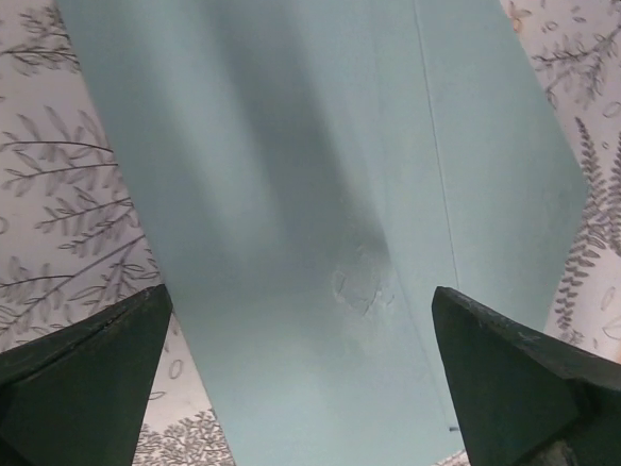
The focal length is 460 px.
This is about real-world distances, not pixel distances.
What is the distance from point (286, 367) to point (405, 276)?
0.060 m

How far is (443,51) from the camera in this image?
0.167 meters

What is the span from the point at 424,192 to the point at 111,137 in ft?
0.373

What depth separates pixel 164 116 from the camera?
0.139 m

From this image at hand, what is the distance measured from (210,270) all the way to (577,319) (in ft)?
0.596

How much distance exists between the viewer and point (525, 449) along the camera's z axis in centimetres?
8.7

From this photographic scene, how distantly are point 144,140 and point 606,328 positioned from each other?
0.774 ft

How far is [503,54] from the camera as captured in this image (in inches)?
6.92

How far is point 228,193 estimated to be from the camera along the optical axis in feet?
0.497

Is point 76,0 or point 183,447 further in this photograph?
point 183,447

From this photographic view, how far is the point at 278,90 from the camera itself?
0.149m

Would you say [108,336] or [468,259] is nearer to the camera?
[108,336]

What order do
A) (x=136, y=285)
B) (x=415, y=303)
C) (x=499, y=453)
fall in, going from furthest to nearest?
(x=415, y=303) > (x=136, y=285) > (x=499, y=453)

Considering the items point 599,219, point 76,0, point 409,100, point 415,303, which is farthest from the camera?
point 599,219

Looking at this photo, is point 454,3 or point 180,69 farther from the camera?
point 454,3

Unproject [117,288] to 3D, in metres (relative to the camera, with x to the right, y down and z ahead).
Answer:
(-0.062, 0.018, 0.146)

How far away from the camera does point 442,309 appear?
0.141 metres

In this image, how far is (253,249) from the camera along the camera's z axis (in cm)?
15.9

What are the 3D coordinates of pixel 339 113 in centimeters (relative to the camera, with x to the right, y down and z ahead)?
(1.0, -4.1, 15.9)

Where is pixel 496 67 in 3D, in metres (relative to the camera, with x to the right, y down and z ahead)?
(0.071, -0.063, 0.176)

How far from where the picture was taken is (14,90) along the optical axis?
0.407ft

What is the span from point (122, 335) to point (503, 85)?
0.162m

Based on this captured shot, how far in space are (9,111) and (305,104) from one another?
0.088 metres
